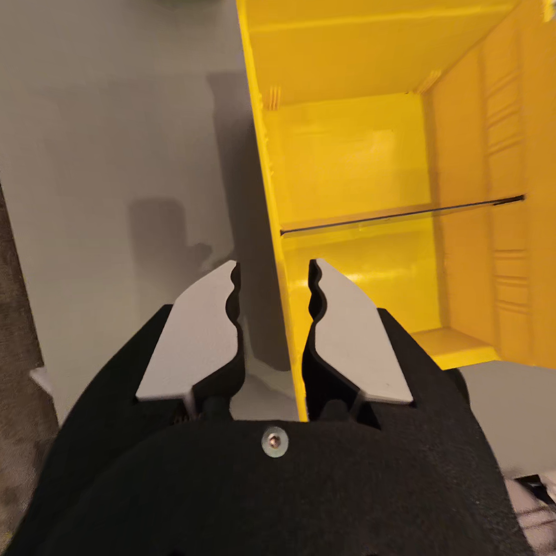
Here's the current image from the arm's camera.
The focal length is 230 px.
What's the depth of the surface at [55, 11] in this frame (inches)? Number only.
8.3
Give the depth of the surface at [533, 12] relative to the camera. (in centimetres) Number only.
16.2
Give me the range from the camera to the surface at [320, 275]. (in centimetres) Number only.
11.2
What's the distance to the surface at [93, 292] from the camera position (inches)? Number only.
9.3
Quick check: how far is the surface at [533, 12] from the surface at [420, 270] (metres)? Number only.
0.204
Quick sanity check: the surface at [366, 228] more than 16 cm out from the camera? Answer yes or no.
Yes
